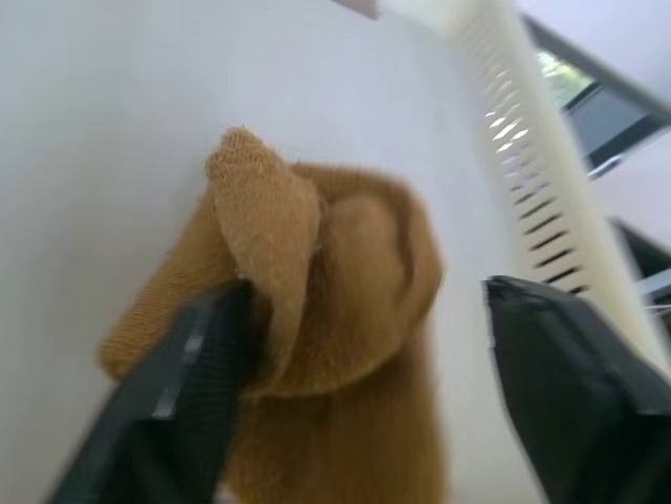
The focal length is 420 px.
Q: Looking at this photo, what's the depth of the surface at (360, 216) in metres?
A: Somewhere near 0.116 m.
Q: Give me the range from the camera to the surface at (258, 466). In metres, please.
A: Depth: 0.095 m.
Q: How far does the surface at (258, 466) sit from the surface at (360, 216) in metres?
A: ~0.068 m
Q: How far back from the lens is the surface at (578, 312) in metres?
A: I'd estimate 0.072 m.
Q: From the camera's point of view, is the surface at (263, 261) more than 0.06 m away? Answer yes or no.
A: yes
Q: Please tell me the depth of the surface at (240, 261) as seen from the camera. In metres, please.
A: It's about 0.089 m away.
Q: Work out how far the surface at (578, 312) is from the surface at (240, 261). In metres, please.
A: I'd say 0.066 m.
